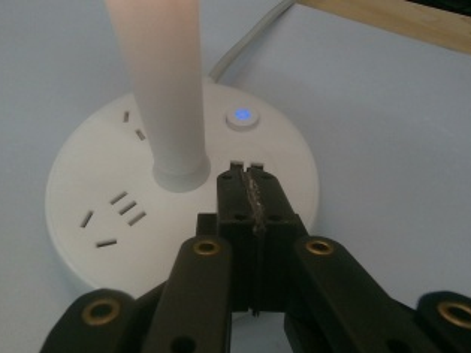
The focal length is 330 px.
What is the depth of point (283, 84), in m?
0.216
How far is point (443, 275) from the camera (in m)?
0.143
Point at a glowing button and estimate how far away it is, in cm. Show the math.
Location: (241, 115)
Opposite edges: (226, 118), (257, 118)
Apparent size = 257 - 226 = 31 px
Physical size ≈ 1.5 cm
Depth = focal length * physical size / apparent size = 330 * 1.5 / 31 = 16.0 cm
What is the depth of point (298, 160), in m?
0.142
